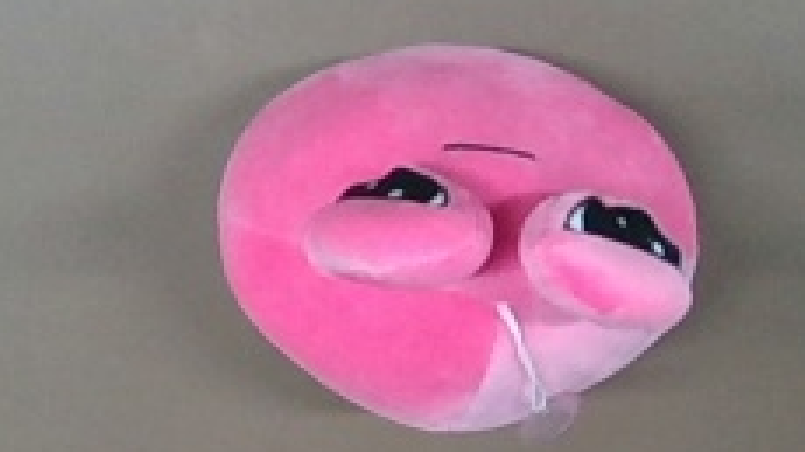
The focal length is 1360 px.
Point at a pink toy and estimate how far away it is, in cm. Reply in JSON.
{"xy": [456, 229], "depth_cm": 43.5}
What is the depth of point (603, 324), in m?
0.448
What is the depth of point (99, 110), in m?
0.603
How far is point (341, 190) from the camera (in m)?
0.497
